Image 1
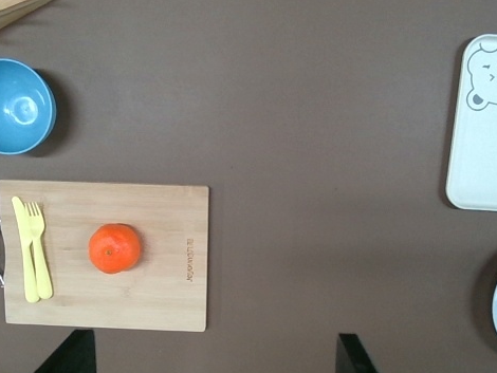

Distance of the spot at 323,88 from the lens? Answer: As far as I can tell, the spot at 323,88 is 63.6 centimeters from the camera.
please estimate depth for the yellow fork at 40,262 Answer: The yellow fork at 40,262 appears at a camera distance of 63.8 centimeters.
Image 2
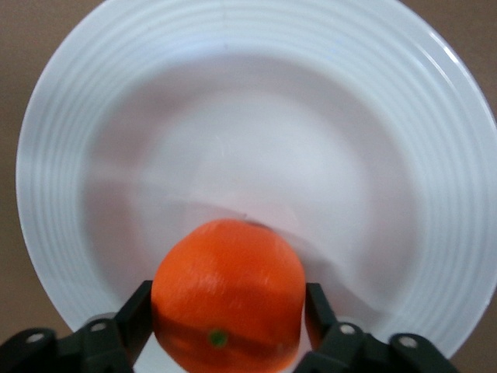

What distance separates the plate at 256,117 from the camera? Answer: Seen from the camera, the plate at 256,117 lies at a depth of 14.3 centimeters.
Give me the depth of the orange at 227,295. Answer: The distance from the camera to the orange at 227,295 is 12.0 centimeters.
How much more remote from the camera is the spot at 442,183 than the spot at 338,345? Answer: The depth of the spot at 442,183 minus the depth of the spot at 338,345 comes out to 2.6 centimeters.
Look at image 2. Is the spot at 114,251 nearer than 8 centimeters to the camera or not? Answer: No.
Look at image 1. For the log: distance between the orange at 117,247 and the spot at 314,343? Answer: In the real scene, the orange at 117,247 and the spot at 314,343 are separated by 35.7 centimeters, point to point.
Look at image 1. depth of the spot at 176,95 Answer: The estimated depth of the spot at 176,95 from the camera is 63.4 centimeters.
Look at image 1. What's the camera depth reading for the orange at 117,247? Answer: Relative to the camera, the orange at 117,247 sits at a depth of 58.9 centimeters.
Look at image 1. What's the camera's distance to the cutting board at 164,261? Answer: The cutting board at 164,261 has a depth from the camera of 64.7 centimeters.
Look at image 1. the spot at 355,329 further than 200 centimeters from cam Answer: No.
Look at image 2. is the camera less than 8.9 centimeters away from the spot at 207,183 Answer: No.
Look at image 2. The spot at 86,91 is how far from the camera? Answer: Relative to the camera, the spot at 86,91 sits at a depth of 14.4 centimeters.
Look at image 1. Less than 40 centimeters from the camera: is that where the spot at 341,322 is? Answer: No.
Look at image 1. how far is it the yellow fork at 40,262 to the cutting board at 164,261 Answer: The vector from the yellow fork at 40,262 to the cutting board at 164,261 has a length of 19.6 centimeters.
